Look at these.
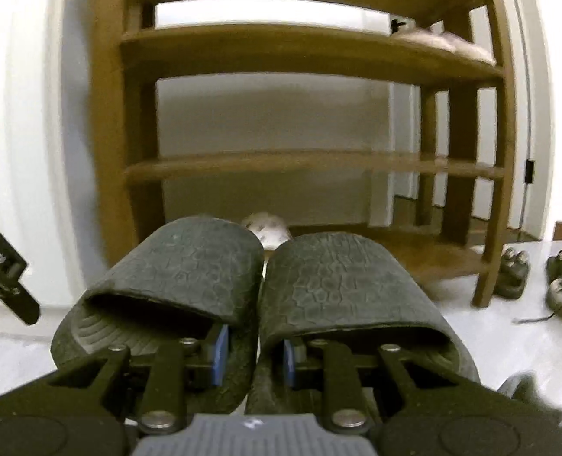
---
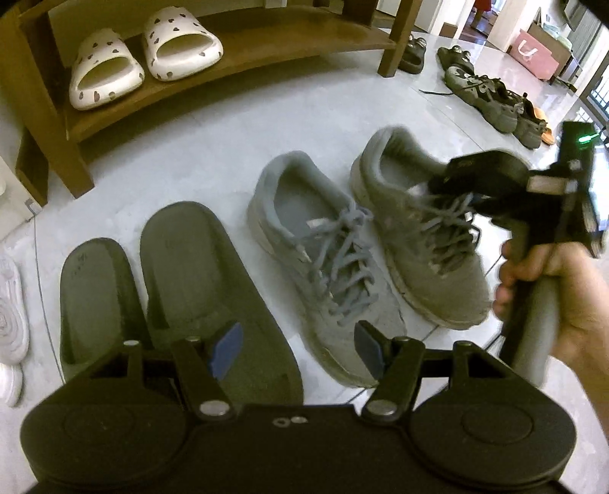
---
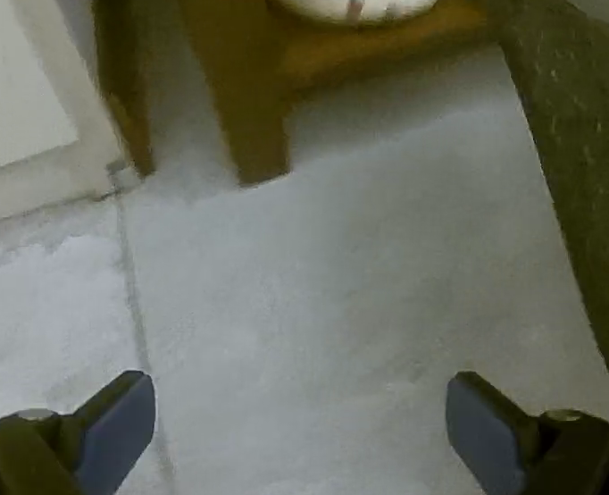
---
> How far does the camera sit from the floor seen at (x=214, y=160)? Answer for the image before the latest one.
The depth is 36.1 centimeters.
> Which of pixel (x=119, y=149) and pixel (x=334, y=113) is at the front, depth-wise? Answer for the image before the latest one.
Pixel (x=119, y=149) sits closer.
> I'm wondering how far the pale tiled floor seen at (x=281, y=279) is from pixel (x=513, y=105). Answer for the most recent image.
About 21.9 centimeters, straight-line.
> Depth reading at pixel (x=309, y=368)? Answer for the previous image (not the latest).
It's 26.3 centimeters away.
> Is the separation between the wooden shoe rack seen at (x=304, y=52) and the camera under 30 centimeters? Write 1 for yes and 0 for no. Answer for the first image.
0
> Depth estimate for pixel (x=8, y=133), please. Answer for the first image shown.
33.7 centimeters, roughly.
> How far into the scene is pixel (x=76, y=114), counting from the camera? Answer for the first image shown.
Around 41.4 centimeters.
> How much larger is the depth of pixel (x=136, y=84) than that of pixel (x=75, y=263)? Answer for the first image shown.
Roughly 8.2 centimeters farther from the camera.
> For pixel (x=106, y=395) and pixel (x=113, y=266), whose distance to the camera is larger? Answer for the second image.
That's pixel (x=113, y=266).
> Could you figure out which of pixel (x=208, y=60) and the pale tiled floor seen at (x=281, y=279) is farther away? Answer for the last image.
The pale tiled floor seen at (x=281, y=279) is farther.
